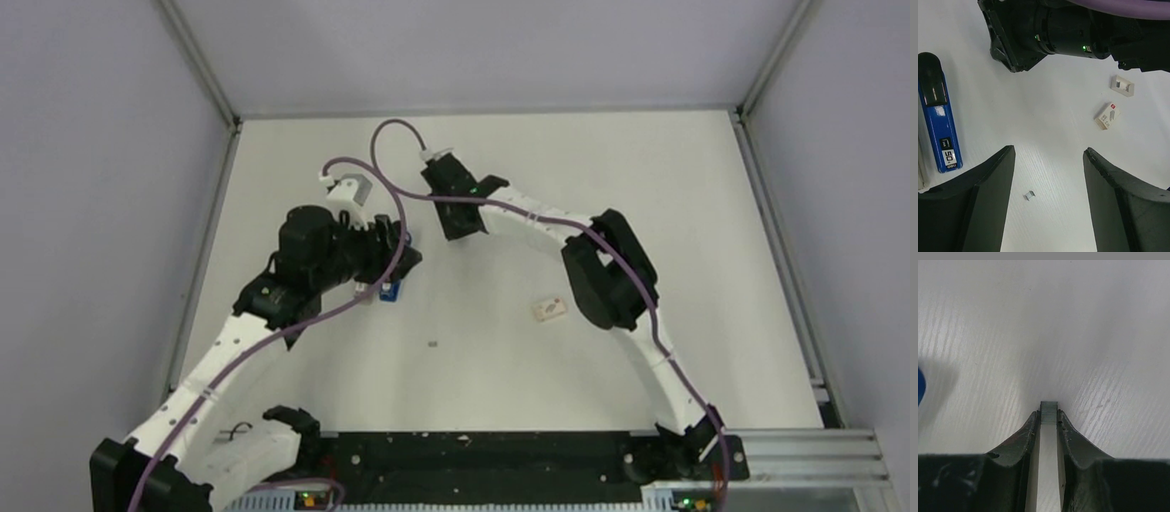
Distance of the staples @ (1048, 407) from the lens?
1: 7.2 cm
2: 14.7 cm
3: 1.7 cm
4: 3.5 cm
2
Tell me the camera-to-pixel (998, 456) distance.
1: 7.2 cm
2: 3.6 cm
1
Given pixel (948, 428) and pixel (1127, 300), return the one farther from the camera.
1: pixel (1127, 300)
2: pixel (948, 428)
2
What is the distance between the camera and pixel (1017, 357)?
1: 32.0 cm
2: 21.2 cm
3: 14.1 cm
3
